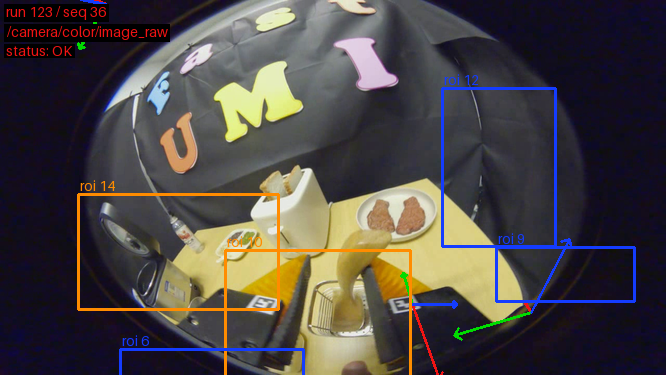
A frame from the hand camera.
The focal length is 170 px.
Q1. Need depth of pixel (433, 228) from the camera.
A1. 0.298m

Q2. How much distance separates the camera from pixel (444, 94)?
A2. 0.462m

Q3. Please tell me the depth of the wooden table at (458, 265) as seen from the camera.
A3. 0.197m

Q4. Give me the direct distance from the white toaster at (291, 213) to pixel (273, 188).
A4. 0.116m

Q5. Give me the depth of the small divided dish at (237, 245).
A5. 0.460m

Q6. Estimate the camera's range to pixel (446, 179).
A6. 0.626m

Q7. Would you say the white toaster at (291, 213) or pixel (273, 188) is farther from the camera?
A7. Pixel (273, 188)

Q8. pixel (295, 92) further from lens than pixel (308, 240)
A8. Yep

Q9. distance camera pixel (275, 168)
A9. 0.617m

